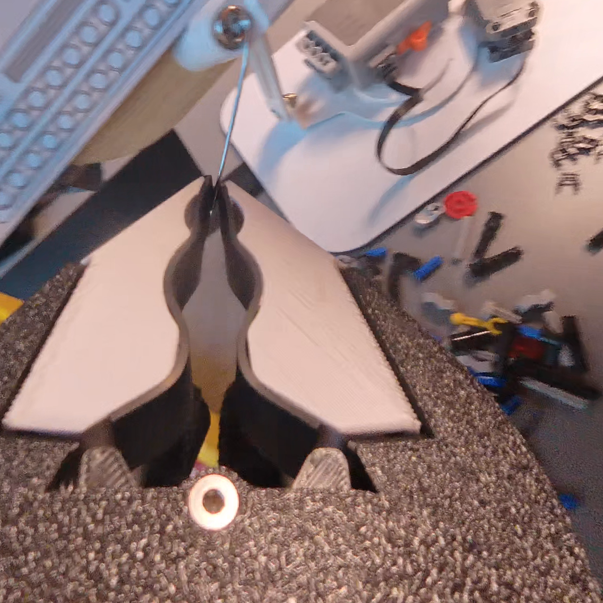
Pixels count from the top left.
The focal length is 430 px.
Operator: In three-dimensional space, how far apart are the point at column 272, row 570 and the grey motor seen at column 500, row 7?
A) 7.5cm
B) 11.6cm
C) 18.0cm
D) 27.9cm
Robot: D
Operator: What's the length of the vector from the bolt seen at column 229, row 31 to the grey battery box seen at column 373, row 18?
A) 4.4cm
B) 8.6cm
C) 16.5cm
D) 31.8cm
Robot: C
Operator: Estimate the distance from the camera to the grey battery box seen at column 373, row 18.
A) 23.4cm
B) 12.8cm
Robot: A
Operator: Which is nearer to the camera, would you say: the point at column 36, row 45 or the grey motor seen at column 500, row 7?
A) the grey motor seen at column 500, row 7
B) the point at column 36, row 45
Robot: B
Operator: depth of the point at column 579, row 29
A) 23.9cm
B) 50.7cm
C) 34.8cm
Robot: A
